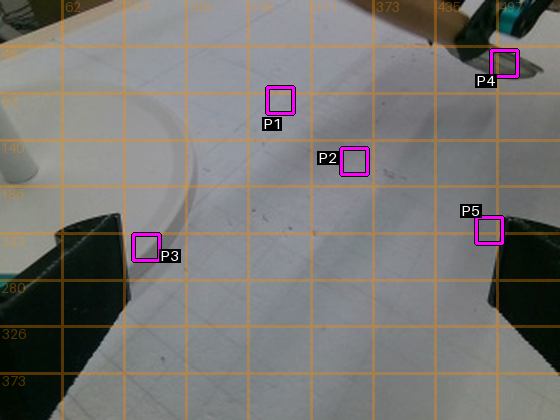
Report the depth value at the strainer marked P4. 0.267 meters
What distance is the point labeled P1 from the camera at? 0.310 meters
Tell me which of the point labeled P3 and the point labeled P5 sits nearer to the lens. The point labeled P3
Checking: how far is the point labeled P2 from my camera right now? 0.265 meters
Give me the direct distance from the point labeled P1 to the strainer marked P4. 0.163 meters
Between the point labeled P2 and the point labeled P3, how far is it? 0.149 meters
